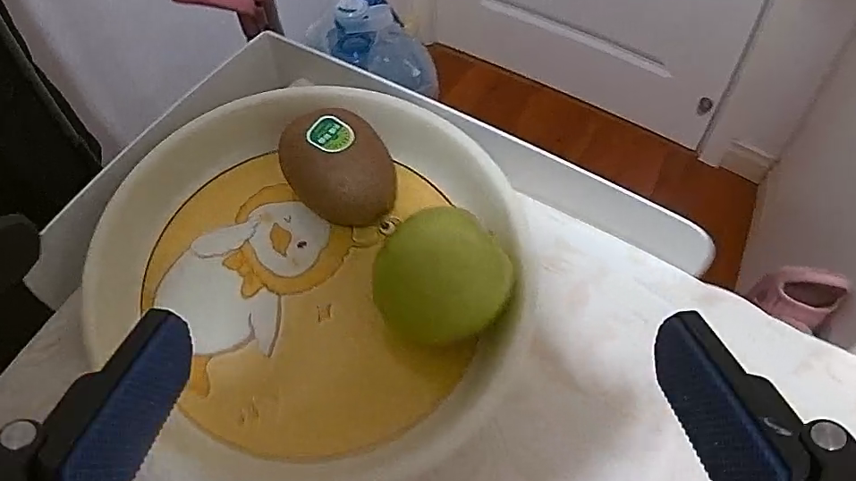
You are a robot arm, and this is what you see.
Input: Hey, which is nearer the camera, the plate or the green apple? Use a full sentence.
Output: Measured from the camera, the closer of the plate and the green apple is the green apple.
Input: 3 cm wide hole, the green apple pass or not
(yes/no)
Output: no
